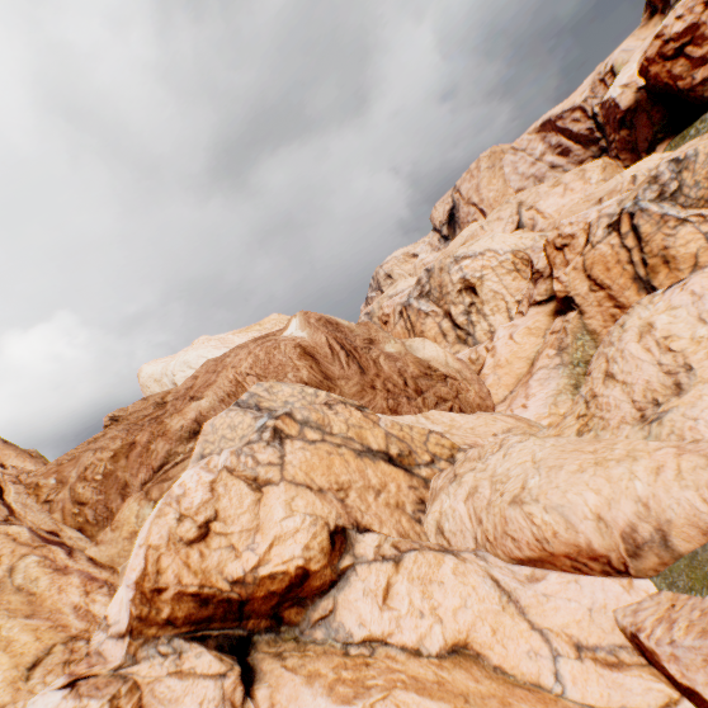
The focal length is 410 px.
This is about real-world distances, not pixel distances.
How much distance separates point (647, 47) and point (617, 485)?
69.0 meters

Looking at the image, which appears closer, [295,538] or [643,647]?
[643,647]

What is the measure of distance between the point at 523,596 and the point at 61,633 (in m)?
10.3

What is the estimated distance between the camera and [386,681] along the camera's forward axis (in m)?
6.89

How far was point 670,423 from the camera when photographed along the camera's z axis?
8151 mm

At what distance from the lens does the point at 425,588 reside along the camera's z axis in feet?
27.2

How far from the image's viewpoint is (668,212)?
70.2 ft

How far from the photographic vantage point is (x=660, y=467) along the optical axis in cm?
713

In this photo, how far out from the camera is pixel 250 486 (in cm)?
1023

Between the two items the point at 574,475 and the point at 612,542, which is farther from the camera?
the point at 574,475

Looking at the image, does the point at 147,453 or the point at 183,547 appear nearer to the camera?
the point at 183,547

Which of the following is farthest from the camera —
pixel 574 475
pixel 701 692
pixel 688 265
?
pixel 688 265

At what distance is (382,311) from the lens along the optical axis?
58.9 metres

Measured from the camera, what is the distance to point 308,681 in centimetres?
721

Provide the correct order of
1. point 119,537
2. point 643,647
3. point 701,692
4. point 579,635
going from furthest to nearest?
point 119,537
point 579,635
point 643,647
point 701,692

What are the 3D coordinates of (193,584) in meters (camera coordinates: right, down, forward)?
(-3.37, 4.84, 8.32)

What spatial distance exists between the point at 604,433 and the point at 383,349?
14.5 m

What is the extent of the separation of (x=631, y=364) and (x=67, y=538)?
18031 mm

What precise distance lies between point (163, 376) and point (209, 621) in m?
27.0

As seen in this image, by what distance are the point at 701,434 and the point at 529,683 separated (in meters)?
5.47

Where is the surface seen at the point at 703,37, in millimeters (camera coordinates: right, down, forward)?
(40137, -36231, 48218)

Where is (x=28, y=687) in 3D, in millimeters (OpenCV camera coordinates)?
(-6481, 6643, 7810)

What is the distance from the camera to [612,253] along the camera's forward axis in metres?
24.0
